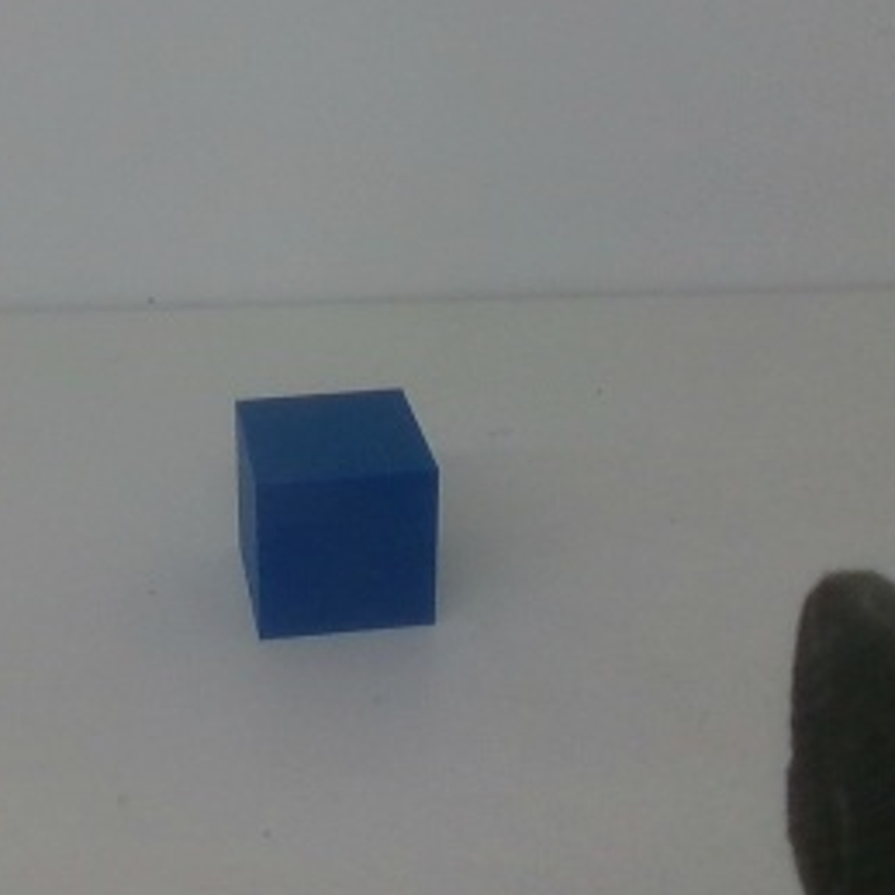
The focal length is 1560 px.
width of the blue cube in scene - 2.2 inches
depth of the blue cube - 17.3 inches
